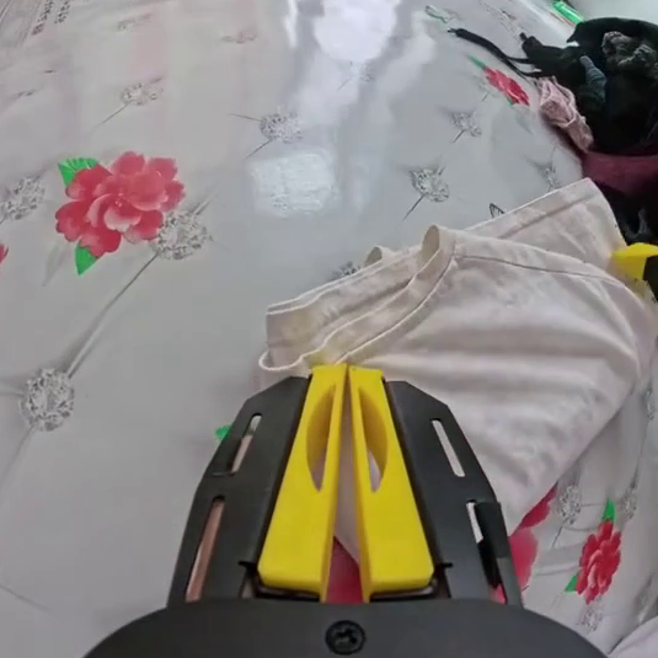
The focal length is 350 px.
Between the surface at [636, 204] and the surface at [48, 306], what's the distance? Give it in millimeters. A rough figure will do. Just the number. 608
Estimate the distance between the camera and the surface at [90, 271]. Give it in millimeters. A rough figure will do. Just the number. 182
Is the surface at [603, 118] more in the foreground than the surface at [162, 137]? No.
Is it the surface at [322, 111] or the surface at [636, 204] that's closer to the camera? surface at [322, 111]
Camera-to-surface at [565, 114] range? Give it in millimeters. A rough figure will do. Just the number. 368
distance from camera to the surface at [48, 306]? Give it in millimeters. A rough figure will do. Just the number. 170
